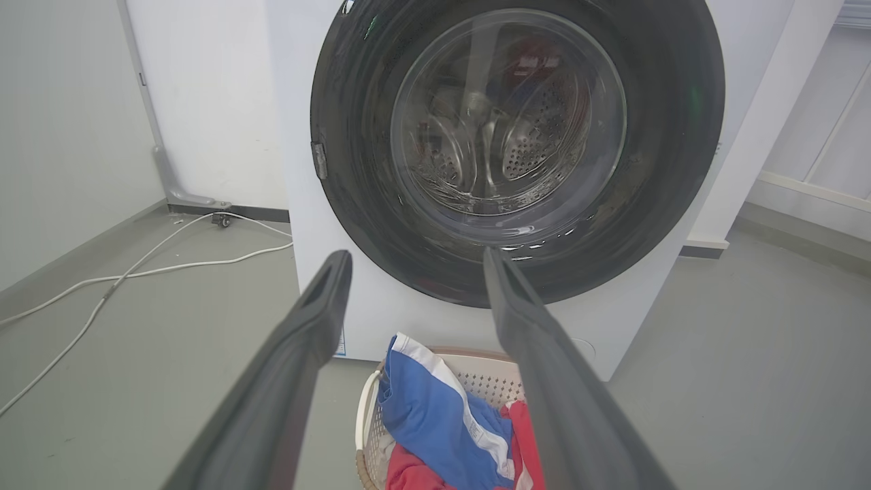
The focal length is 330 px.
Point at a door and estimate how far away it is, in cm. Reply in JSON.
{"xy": [354, 205], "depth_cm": 46.1}
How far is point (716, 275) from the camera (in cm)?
109.4
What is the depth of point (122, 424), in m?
0.55
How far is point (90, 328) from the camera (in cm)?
72.3
